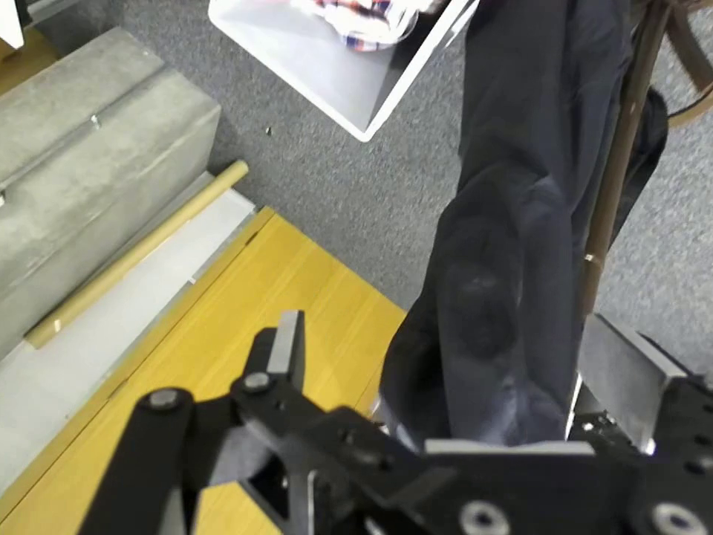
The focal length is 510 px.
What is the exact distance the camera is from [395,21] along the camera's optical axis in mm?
1015

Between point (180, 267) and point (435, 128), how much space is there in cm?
140.9

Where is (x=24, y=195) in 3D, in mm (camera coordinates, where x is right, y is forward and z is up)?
(-1209, 1818, 264)

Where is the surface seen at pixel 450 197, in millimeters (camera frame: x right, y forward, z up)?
(373, 2035, 280)

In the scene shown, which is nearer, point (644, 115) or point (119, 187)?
point (644, 115)

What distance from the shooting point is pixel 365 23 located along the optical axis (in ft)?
3.378

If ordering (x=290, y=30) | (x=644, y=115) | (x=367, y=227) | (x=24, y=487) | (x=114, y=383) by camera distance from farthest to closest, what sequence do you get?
(x=367, y=227), (x=114, y=383), (x=24, y=487), (x=290, y=30), (x=644, y=115)

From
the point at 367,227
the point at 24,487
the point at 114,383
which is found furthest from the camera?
the point at 367,227

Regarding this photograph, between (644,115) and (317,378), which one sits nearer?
(644,115)

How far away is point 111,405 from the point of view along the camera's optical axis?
206.9cm

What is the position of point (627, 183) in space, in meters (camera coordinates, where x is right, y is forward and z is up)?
(0.386, 0.736, 0.120)

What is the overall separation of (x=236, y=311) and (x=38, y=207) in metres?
0.952

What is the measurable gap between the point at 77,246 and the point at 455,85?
1.522m

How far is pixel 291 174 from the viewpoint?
7.978 ft

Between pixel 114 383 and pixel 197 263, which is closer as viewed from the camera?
pixel 114 383

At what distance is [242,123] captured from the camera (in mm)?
2329

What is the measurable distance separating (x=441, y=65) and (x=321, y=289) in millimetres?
1355

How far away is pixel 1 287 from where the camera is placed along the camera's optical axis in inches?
66.20

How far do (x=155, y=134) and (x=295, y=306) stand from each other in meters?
1.032

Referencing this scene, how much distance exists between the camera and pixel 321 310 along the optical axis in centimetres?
261.9

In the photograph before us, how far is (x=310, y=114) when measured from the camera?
207.6 cm

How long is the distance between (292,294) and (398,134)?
1.038m

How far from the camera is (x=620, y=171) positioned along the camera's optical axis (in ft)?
2.170
